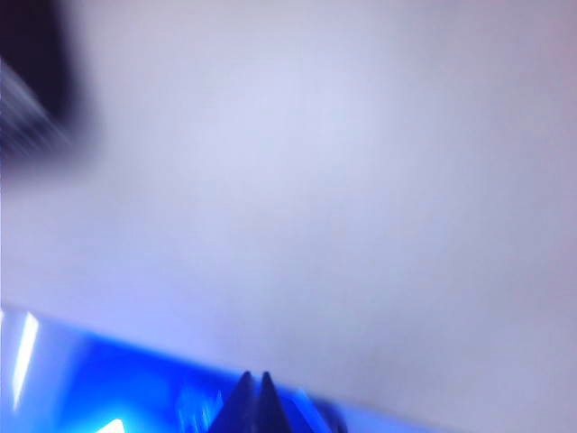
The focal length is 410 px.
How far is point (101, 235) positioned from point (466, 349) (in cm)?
11.5

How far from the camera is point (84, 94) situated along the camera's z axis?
0.12 meters

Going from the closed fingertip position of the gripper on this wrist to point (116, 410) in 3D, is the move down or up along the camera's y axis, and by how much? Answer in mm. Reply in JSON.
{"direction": "down", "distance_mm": 23}

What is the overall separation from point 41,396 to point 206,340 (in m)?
0.06

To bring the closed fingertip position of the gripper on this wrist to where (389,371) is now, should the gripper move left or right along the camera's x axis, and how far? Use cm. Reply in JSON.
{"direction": "right", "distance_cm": 3.7}

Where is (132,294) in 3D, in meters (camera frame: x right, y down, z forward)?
(-0.050, 0.025, 0.127)

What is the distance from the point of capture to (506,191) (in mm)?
118

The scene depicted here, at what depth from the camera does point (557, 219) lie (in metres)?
0.12

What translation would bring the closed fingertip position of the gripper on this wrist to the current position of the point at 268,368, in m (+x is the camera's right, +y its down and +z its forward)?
(0.001, 0.009, 0.028)

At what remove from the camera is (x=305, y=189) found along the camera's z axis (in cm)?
12.2

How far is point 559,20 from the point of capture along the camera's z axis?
115 mm

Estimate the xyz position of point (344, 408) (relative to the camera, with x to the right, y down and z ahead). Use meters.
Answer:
(0.015, 0.057, 0.122)

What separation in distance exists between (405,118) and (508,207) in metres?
0.04

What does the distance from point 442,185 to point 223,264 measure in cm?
6.9

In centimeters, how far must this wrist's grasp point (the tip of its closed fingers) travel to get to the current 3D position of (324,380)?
3.4

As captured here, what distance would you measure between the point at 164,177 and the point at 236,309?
4.6 cm

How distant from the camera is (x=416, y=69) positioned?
0.12 meters

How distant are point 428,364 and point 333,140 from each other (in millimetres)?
71

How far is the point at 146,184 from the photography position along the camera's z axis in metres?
0.13

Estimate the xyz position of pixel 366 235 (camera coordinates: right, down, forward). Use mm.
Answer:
(22, 6, 121)

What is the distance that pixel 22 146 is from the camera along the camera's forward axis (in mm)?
127

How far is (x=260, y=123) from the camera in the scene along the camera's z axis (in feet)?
0.40
